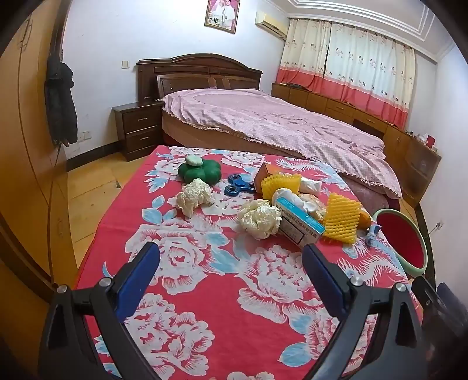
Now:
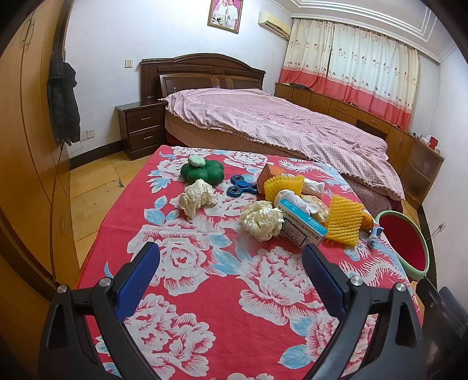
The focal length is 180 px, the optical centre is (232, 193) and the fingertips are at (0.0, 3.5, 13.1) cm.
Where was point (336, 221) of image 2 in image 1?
[333, 219]
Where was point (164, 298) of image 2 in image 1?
[163, 297]
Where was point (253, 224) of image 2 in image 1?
[250, 223]
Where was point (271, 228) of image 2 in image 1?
[269, 227]
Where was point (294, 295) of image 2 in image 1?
[293, 293]
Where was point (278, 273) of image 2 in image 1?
[276, 271]
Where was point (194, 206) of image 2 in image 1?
[191, 205]
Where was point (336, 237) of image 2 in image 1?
[334, 235]
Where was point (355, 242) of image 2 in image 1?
[353, 240]
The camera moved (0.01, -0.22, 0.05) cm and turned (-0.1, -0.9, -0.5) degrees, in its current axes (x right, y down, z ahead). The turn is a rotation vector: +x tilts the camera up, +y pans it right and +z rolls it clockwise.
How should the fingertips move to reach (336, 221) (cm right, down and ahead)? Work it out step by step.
Match in image 1: (333, 219)
Lens distortion: too large to triangulate
Estimated depth ≈ 27.1 cm
Right of the camera ≈ 18.0 cm
Down from the camera ≈ 4.8 cm
Offset = (right, down, depth) − fingertips = (18.0, 4.8, 27.1) − (0.0, 3.5, 13.1) = (18.0, 1.3, 14.0) cm
If I closed now, would that point be between the fingertips? no
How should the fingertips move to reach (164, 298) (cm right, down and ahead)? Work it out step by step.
Match in image 1: (163, 297)
Lens distortion: too large to triangulate
Estimated depth ≈ 18.0 cm
Right of the camera ≈ -8.1 cm
Down from the camera ≈ 12.6 cm
Offset = (right, down, depth) − fingertips = (-8.1, 12.6, 18.0) − (0.0, 3.5, 13.1) = (-8.1, 9.1, 4.9) cm
If I closed now, would that point be between the fingertips? no
